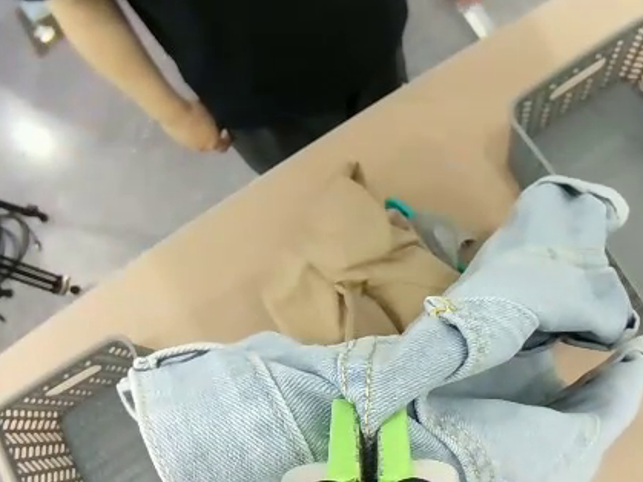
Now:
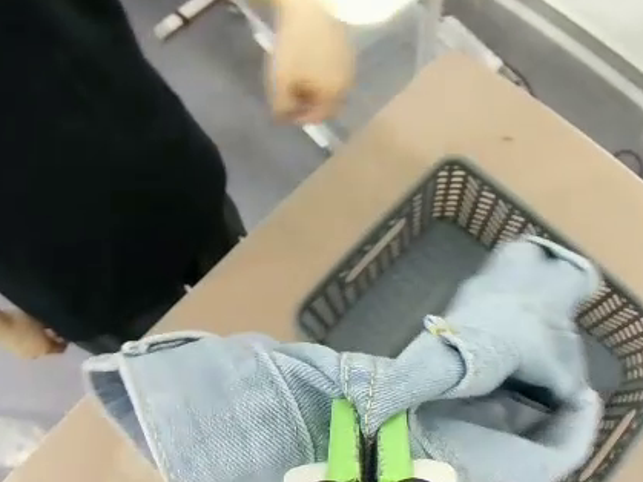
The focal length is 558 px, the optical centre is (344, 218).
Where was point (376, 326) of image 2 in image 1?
[555, 154]
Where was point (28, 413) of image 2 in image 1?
[137, 236]
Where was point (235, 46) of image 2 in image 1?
out of view
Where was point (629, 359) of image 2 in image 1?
out of view
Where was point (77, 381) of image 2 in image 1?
[195, 212]
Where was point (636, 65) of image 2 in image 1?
out of view
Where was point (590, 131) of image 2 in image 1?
out of view
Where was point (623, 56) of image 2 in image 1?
out of view
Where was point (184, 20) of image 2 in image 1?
out of view
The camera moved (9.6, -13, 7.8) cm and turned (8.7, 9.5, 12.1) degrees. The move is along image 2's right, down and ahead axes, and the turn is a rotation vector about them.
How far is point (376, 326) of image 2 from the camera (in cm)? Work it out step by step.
In image 1: (555, 154)
Lens distortion: too large to triangulate
Depth ≈ 57.5 cm
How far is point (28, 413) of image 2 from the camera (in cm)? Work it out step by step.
In image 1: (137, 236)
Lens distortion: too large to triangulate
Depth ≈ 142.6 cm
